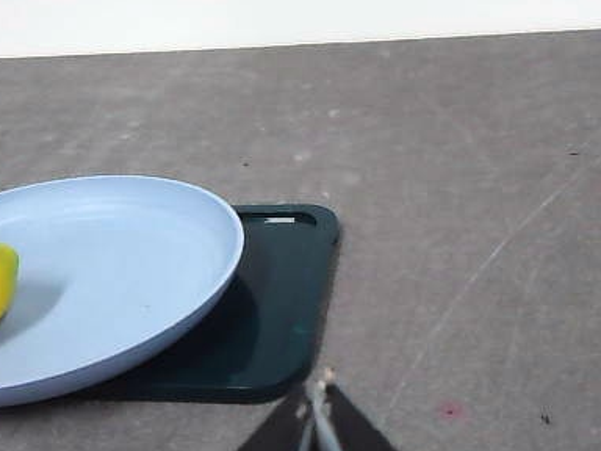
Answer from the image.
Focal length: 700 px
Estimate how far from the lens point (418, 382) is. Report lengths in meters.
Around 0.300 metres.
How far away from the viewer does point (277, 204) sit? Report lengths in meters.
0.436 metres, roughly.
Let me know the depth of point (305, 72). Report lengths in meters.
0.672 metres from the camera.
